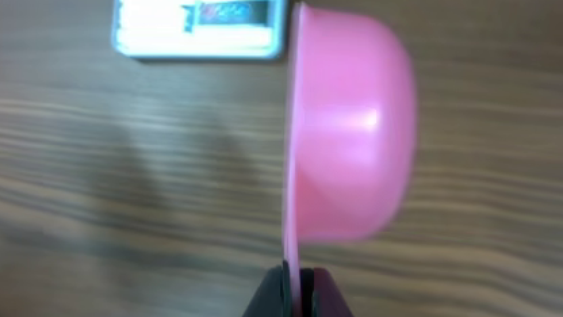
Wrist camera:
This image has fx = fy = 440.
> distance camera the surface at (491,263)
302 millimeters.
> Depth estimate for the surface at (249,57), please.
356 millimeters.
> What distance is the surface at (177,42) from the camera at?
372 millimeters.
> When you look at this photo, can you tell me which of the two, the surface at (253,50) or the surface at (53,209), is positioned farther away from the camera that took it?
The surface at (53,209).
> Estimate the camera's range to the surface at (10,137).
433 millimeters.
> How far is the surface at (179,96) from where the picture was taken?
385 millimeters.
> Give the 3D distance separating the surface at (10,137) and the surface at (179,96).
184 millimeters.
